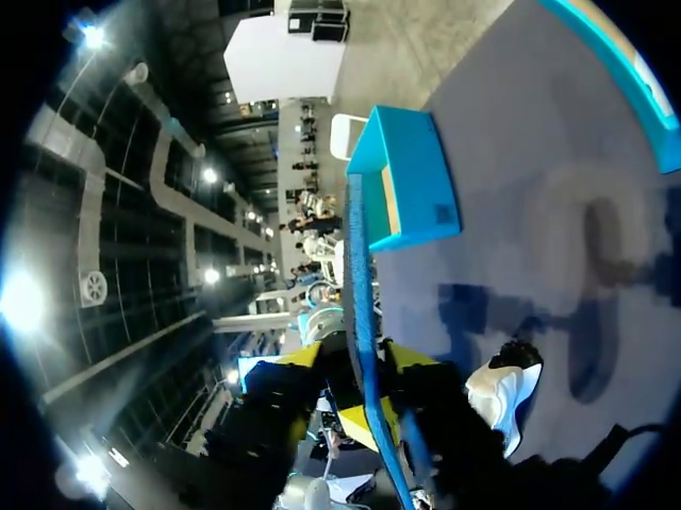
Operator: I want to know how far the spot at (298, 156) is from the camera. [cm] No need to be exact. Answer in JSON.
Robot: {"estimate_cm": 667}
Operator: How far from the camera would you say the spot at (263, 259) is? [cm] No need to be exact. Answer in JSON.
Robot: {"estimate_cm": 748}
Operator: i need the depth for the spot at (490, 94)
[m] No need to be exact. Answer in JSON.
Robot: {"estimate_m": 0.25}
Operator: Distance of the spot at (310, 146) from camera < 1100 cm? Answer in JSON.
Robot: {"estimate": true}
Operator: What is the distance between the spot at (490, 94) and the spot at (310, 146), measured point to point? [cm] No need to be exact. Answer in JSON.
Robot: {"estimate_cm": 747}
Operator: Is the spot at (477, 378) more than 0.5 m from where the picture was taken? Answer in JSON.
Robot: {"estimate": false}
